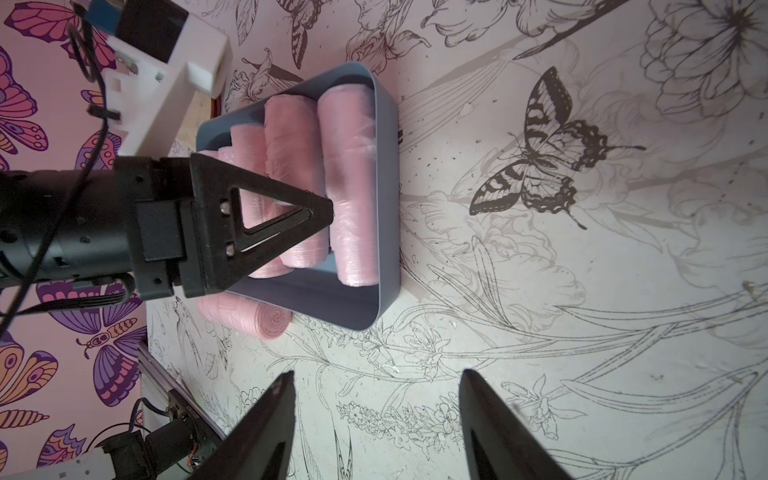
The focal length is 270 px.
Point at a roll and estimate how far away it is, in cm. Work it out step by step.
Location: (345, 104)
Endpoints: (326, 187), (375, 183)
Apparent span = sqrt((375 - 326)^2 + (187 - 183)^2) = 49 px
True span ≈ 3.8 cm
Distance = focal length * true span / apparent span = 270 * 3.8 / 49 = 20.9 cm
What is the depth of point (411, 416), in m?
0.237
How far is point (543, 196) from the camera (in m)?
0.167
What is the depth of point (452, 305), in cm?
20.7
